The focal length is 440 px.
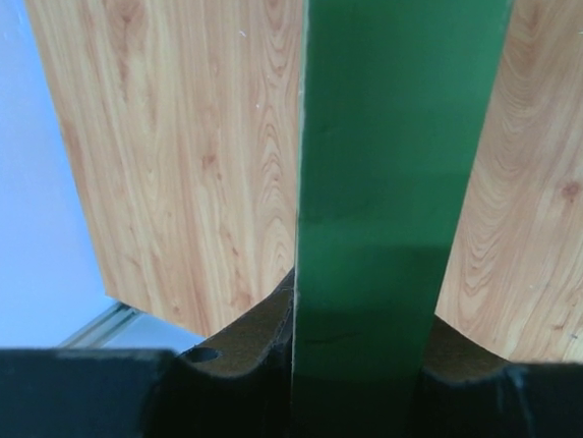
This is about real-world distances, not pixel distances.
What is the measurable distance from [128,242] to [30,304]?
0.504 feet

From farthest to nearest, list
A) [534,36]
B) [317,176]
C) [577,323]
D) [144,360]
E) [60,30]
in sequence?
[60,30], [577,323], [534,36], [317,176], [144,360]

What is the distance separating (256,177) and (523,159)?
25.8 centimetres

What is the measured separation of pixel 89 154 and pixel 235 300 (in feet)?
0.868

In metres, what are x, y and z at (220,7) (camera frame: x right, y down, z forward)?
(-0.062, -0.186, 0.395)

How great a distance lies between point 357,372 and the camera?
7.3 centimetres

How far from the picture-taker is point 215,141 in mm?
471

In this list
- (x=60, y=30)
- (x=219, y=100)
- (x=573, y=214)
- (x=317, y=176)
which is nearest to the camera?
(x=317, y=176)

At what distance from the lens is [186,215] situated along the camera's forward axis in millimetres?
551

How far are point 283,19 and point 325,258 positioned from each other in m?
0.349

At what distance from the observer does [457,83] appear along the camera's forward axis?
0.051 metres

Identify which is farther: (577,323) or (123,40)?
(123,40)

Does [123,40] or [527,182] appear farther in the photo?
[123,40]

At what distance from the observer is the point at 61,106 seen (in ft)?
1.894

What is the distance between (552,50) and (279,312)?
0.284m

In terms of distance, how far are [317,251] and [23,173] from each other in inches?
24.52

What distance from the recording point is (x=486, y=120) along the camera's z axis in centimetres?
31.7

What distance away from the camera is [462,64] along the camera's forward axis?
0.164ft

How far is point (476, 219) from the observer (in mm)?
357

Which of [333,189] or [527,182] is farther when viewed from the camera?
[527,182]

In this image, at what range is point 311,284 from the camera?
6.7cm

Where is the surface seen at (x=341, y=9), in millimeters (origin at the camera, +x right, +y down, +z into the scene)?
(6, -24, 50)

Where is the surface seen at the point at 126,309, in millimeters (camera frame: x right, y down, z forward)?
(-271, 150, 773)
